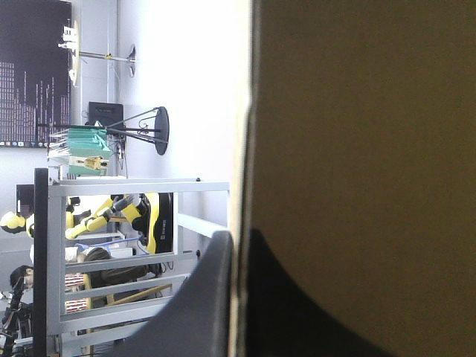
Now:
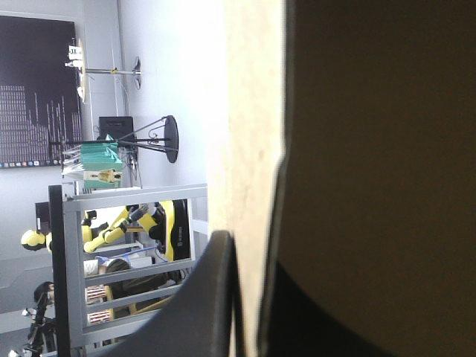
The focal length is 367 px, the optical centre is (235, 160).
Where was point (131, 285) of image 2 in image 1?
[110, 276]
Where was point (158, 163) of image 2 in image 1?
[146, 154]
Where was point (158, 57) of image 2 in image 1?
[154, 47]
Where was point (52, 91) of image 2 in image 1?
[42, 72]
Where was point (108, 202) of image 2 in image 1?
[94, 190]
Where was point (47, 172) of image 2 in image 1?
[31, 154]
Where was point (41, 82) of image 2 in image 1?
[32, 62]
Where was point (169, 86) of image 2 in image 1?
[164, 77]
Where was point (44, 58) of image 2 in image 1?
[37, 37]
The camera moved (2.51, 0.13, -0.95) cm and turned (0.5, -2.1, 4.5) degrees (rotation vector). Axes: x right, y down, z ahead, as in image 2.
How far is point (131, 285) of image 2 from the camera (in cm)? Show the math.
Match in image 1: (110, 276)
Lens distortion: small
Corrected for the turn = (110, 276) rotated by (-0.5, 2.1, -4.5) degrees = (134, 287)
Shift in x = 134 − 131 = 3 px, too small to triangulate
Depth by eye ≈ 337.9 cm
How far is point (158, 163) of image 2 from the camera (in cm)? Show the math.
Match in image 1: (146, 154)
Lens distortion: small
Corrected for the turn = (146, 154) rotated by (-0.5, 2.1, -4.5) degrees = (160, 164)
Shift in x = 160 − 158 = 2 px, too small to triangulate
Depth by eye ≈ 374.0 cm
